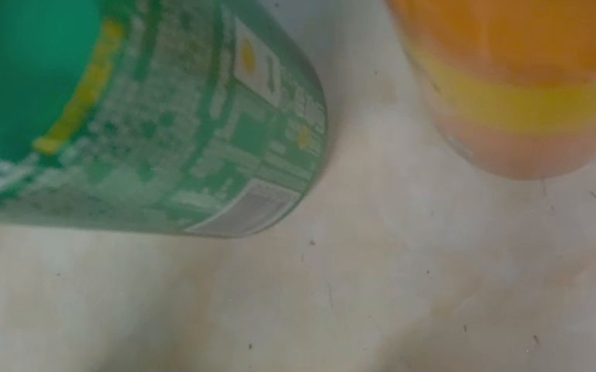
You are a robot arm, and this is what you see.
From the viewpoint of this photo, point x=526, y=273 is 14.2 cm away.
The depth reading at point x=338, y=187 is 16.5 cm.
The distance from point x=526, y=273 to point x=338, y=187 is 6.3 cm.
